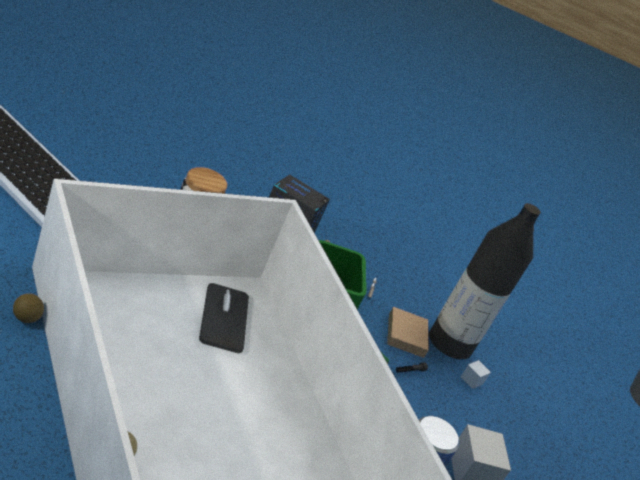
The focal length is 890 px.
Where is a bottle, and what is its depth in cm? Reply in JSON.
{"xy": [485, 285], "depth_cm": 151.3}
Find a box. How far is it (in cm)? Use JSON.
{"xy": [408, 332], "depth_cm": 157.8}
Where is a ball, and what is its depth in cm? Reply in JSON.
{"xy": [28, 308], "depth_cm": 126.2}
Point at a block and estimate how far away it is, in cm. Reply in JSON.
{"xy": [475, 374], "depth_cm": 154.1}
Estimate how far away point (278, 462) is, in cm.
124.9
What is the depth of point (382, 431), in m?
1.225
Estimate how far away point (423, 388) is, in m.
1.502
